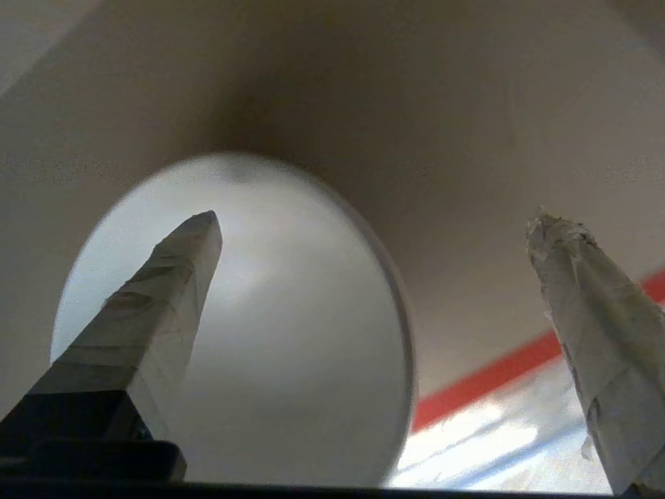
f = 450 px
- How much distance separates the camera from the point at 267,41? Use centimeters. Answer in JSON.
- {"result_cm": 19.8}
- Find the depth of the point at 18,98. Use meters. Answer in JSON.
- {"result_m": 0.229}
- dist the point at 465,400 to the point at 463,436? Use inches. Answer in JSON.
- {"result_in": 1.1}
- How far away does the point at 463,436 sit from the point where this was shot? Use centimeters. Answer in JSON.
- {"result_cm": 32.9}
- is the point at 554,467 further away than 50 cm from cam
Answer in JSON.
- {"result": false}
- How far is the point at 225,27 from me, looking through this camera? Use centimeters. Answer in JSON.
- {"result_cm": 20.2}
